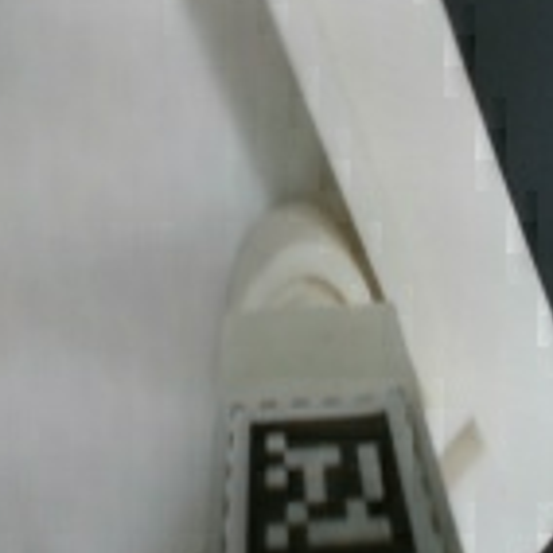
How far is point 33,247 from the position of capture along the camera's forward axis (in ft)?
0.487

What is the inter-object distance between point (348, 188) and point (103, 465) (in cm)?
7.7

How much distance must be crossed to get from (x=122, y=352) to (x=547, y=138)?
0.109 m

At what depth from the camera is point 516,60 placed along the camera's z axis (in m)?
0.149

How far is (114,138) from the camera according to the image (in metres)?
0.146

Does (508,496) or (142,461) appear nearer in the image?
(508,496)

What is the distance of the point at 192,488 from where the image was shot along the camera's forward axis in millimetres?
157

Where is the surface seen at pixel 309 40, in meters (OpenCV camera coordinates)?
(0.006, -0.025, 0.118)

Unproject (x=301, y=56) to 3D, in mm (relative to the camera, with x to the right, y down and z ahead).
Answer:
(5, -24, 119)

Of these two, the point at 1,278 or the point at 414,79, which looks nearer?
the point at 414,79

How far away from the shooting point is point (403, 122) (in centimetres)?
12.0

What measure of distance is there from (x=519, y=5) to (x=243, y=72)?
67 millimetres

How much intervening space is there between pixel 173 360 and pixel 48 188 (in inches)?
1.45

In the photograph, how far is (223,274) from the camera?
0.151m

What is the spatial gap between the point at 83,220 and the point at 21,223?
0.047 ft

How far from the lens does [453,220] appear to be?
0.403ft

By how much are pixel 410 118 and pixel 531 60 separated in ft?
0.156

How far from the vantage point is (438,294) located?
0.409 ft

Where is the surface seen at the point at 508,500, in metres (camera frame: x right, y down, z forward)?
(0.050, 0.027, 0.131)

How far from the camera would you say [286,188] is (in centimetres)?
14.9

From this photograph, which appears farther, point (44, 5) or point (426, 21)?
point (44, 5)
